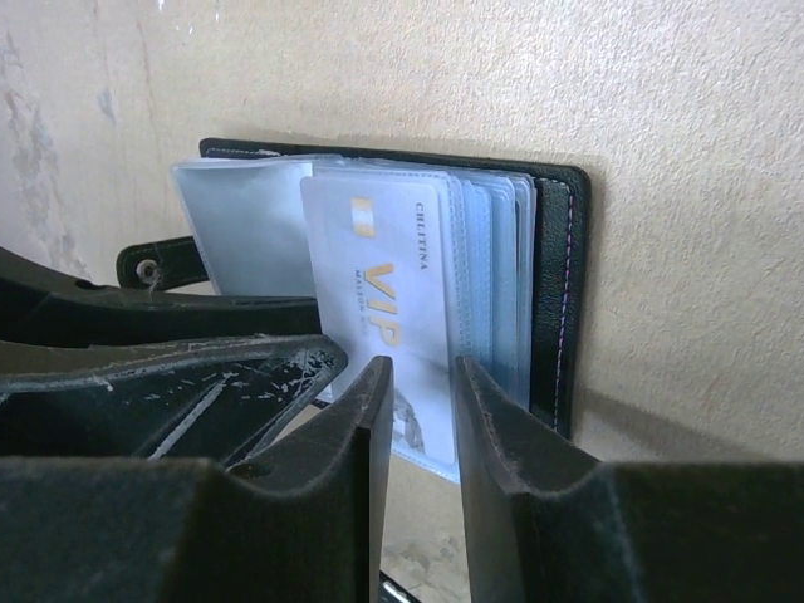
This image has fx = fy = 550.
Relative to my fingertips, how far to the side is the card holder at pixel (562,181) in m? Roughly 0.032 m right for the card holder.
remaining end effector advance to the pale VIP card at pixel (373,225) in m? It's 0.027 m.
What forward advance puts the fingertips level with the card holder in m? 0.019 m forward.
